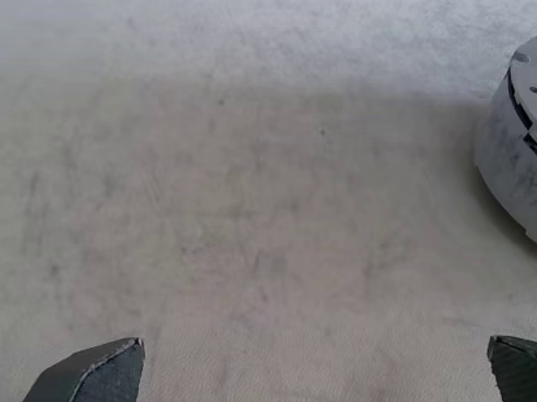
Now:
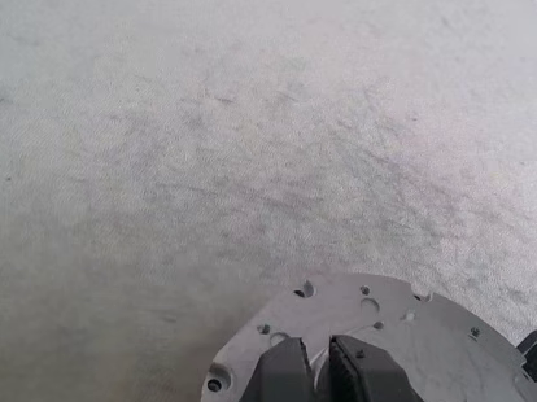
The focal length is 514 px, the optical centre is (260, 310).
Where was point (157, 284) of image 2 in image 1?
[474, 74]
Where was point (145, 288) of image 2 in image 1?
[468, 75]
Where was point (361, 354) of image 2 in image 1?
on the gripper
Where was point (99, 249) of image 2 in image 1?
[432, 52]
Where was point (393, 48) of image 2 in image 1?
out of view
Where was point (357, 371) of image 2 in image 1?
on the gripper
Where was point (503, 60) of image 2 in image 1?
out of view
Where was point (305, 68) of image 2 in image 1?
out of view
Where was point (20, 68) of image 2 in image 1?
out of view
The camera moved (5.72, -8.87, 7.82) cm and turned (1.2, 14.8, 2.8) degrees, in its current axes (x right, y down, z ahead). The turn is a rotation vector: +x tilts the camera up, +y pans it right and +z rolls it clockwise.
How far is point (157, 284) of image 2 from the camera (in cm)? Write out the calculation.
In image 1: (474, 74)
Lens distortion: small
Without the rotation = (474, 74) rotated by (-1.2, -14.8, -2.8) degrees = (319, 96)
Disparity in y = 96 - 284 = -188 px
Pixels from centre = 96 - 310 = -214 px
Depth = (focal length * move down - pixels from centre * move ahead) / disparity = (514 * (-8.87) - (-214) * 7.82) / (-188) = (-4559.18 - (-1673.48)) / (-188) = -2885.7 / (-188) = 15.3 cm
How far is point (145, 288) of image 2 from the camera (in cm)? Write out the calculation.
In image 1: (468, 75)
Lens distortion: small
Without the rotation = (468, 75) rotated by (-1.2, -14.8, -2.8) degrees = (314, 96)
Disparity in y = 96 - 288 = -192 px
Pixels from centre = 96 - 310 = -214 px
Depth = (focal length * move down - pixels from centre * move ahead) / disparity = (514 * (-8.87) - (-214) * 7.82) / (-192) = (-4559.18 - (-1673.48)) / (-192) = -2885.7 / (-192) = 15.0 cm
